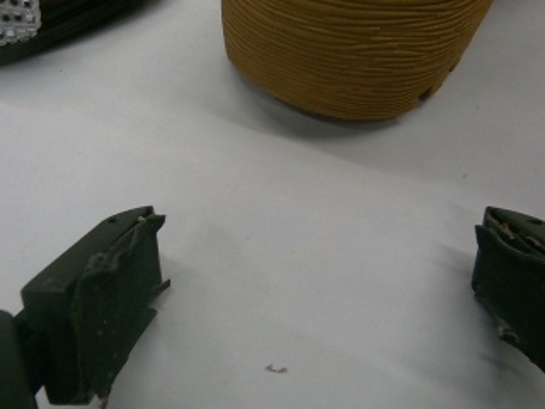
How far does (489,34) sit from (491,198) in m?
0.085

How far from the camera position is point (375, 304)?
9.8 centimetres

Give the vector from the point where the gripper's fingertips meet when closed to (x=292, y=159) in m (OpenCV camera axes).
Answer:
(-0.006, -0.021, 0.011)

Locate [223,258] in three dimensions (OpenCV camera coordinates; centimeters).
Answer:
(-1.4, 1.5, 10.6)

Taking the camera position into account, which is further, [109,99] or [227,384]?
[109,99]

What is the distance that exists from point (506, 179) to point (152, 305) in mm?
114

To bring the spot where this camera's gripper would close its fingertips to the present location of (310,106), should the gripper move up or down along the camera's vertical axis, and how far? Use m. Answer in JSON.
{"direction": "up", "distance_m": 0.039}

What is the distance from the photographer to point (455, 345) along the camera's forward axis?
0.092m

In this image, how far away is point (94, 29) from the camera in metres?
0.162

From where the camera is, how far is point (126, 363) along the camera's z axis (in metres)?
0.092

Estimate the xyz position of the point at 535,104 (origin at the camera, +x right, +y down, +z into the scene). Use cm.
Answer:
(9.8, -3.7, 13.3)

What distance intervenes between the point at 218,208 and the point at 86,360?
6.0 centimetres

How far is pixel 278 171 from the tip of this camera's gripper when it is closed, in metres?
0.022

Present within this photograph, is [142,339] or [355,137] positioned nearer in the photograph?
[142,339]

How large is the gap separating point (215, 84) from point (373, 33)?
0.217 feet

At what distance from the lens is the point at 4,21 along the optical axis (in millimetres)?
136

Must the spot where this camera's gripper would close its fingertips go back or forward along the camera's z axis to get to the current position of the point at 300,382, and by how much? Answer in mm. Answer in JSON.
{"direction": "back", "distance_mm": 23}

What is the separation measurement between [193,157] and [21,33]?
85 millimetres

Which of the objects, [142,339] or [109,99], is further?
[109,99]

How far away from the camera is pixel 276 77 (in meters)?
0.120

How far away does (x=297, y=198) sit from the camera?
11.5 centimetres

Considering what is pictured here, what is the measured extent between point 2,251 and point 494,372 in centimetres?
13.6

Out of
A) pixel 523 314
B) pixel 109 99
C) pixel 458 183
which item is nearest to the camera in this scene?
pixel 523 314

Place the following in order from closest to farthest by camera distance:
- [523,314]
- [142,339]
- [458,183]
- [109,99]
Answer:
[523,314] → [142,339] → [458,183] → [109,99]

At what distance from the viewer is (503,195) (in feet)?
0.373

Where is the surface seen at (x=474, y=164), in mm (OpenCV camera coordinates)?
(67, -13, 120)

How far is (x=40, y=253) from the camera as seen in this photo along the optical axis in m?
0.108
